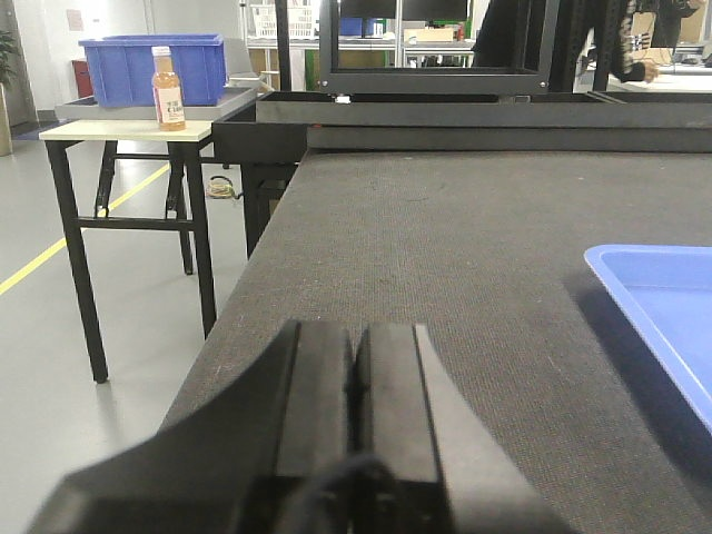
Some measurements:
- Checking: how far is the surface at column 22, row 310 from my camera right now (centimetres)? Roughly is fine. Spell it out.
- two hundred eight centimetres
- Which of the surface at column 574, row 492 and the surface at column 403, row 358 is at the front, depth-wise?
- the surface at column 403, row 358
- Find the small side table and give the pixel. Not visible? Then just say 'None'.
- column 121, row 131
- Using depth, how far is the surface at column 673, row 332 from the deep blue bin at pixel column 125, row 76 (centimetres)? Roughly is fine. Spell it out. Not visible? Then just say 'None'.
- one hundred twenty-four centimetres
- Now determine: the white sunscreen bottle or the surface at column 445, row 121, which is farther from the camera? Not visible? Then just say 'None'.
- None
